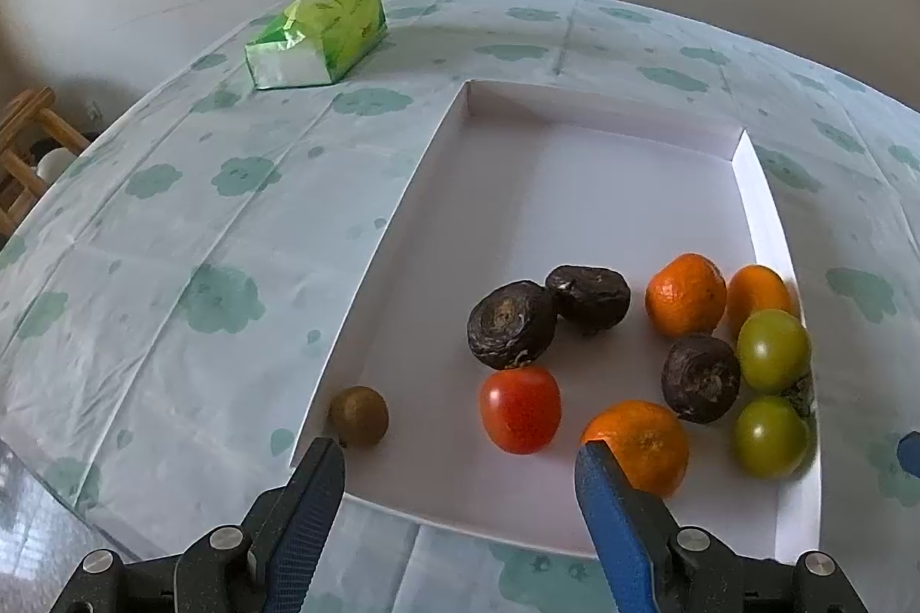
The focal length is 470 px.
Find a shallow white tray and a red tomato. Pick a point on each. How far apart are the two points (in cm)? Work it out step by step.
Shallow white tray: pixel (528, 180), depth ~ 27.7 cm
Red tomato: pixel (520, 401), depth ~ 16.7 cm
Offset across the image ~ 12.0 cm
Depth offset = 27.7 - 16.7 = 11.0 cm
Total distance = sqrt(offset across the image**2 + depth offset**2) = sqrt(12.0**2 + 11.0**2) = 16.3 cm
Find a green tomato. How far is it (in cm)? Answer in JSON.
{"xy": [771, 343], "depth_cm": 15.7}
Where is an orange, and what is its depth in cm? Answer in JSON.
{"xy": [645, 439], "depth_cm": 15.0}
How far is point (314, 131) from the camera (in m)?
0.333
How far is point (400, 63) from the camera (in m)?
0.392
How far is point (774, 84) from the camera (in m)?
0.372
